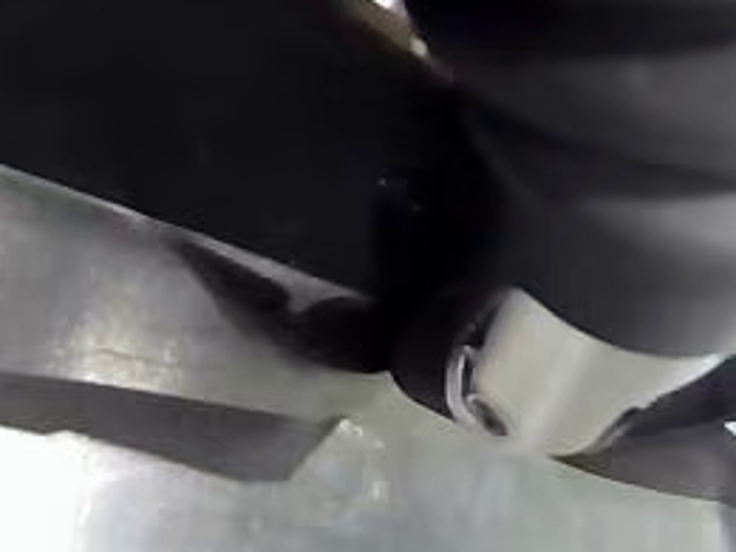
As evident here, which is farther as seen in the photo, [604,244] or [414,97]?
[414,97]

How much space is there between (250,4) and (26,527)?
6.4cm

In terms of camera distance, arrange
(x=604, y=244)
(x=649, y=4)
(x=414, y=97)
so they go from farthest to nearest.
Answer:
1. (x=414, y=97)
2. (x=604, y=244)
3. (x=649, y=4)

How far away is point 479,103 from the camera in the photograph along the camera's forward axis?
9.4 cm

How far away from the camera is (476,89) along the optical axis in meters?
0.090

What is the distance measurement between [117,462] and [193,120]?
0.134 ft

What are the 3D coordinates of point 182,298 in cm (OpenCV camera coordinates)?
(-2.2, 0.3, 10.5)

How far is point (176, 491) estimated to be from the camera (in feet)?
0.336

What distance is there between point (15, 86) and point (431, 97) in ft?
0.175

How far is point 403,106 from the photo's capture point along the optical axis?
11.8cm

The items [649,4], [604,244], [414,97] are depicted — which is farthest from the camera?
[414,97]

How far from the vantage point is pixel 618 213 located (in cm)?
9.1

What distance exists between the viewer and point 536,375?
0.365ft

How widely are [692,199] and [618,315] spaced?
1.7 cm

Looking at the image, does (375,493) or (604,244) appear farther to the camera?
(375,493)

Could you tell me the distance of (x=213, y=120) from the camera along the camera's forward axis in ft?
0.341

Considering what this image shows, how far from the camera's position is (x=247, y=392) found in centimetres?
11.0

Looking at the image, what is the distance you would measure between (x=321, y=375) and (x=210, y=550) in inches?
1.13

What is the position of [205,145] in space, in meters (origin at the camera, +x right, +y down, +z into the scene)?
(-0.019, -0.015, 0.104)

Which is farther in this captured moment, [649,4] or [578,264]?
[578,264]

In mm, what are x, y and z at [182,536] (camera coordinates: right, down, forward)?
(-22, 31, 101)

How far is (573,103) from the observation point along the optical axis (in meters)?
0.083
